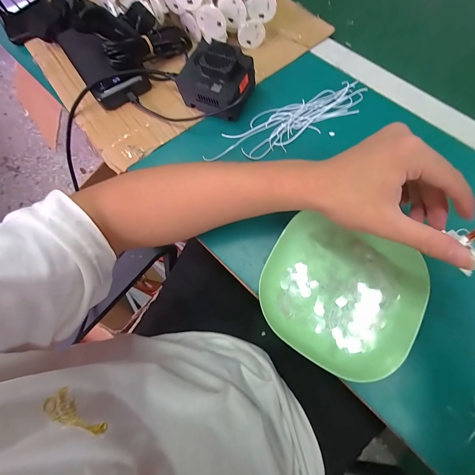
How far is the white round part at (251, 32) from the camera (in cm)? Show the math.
Edge pixels: (251, 19), (251, 49)
Actual size ≈ 4.3 cm
Size in the image = 49 - 19 = 30 px
Focal length ≈ 270 px
Depth = focal length × actual size / size in the image = 270 × 4.3 / 30 = 38.7 cm
